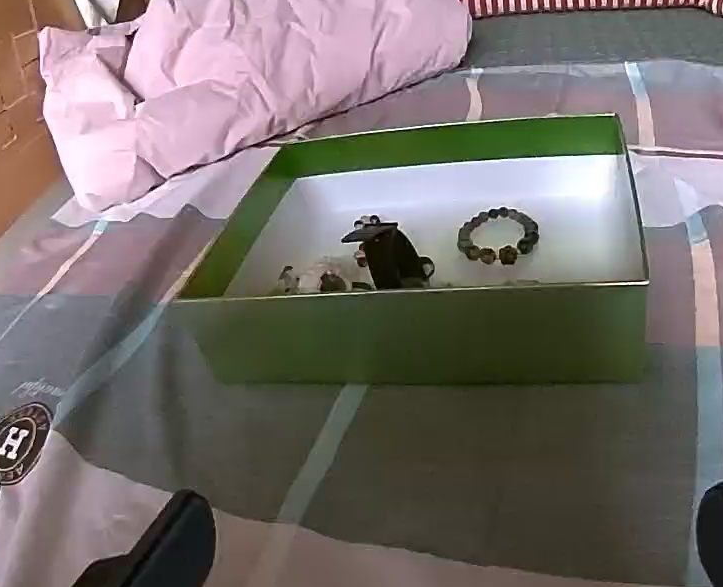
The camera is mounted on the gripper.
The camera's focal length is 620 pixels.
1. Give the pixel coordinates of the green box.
(420, 345)
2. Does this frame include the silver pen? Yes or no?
No
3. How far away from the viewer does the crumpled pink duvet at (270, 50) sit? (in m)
0.675 meters
